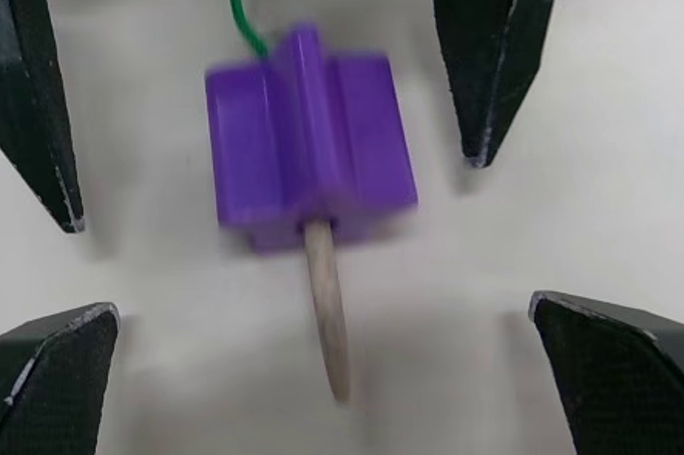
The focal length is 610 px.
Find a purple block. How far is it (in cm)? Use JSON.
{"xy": [308, 139], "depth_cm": 9.6}
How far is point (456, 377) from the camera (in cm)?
10.8
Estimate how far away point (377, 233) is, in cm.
11.5
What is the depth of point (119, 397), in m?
0.11
